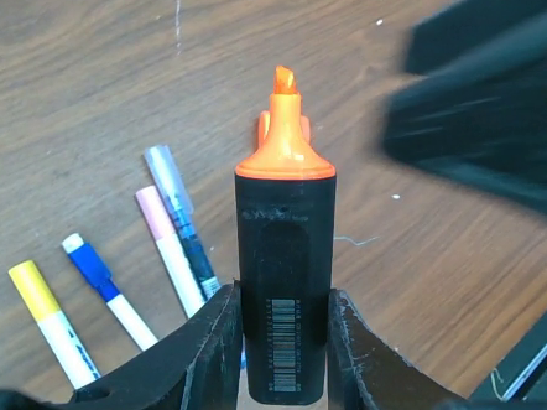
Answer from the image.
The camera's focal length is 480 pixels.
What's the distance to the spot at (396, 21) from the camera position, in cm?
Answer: approx. 38.6 centimetres
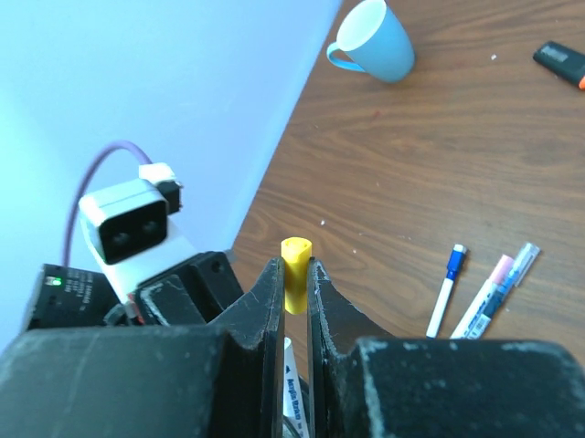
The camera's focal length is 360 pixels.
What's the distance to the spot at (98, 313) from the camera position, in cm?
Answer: approx. 25.7 centimetres
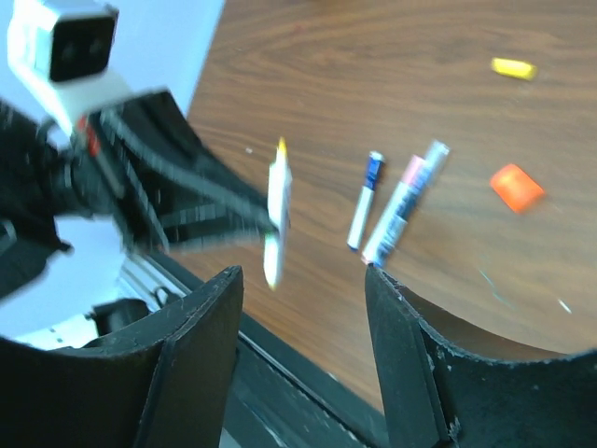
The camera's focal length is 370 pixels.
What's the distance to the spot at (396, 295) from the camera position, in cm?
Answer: approx. 10.8 centimetres
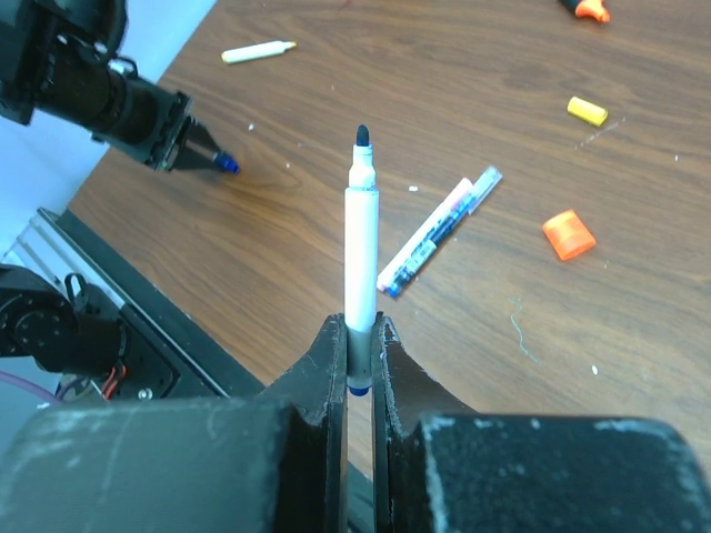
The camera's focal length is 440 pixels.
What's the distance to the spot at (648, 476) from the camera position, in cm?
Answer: approx. 3.1 centimetres
